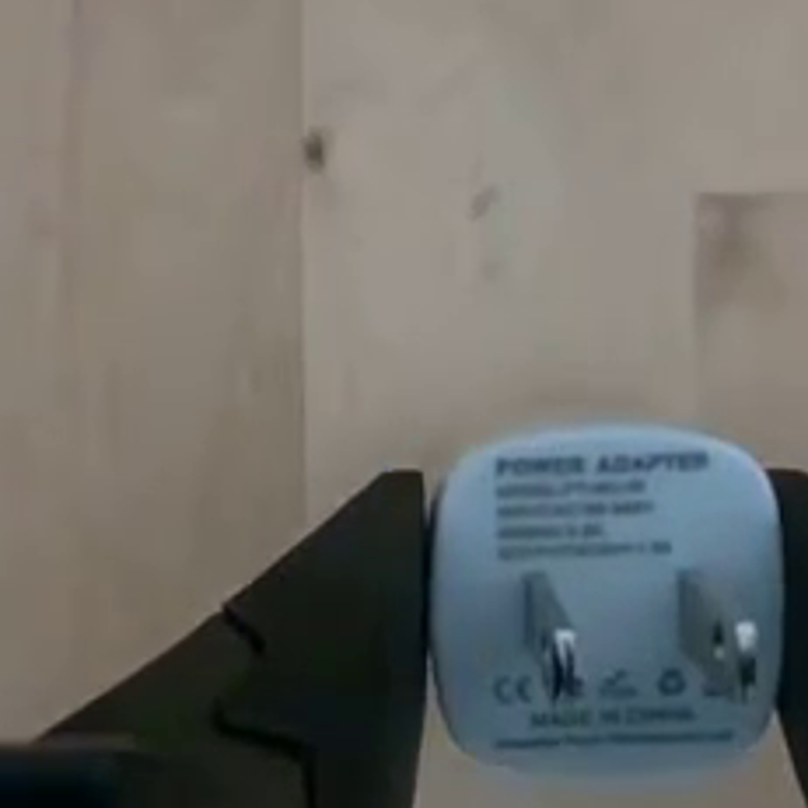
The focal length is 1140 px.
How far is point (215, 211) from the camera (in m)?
0.128
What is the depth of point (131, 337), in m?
0.126
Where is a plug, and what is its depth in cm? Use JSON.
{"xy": [603, 557], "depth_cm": 8.7}
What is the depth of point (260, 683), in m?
0.065
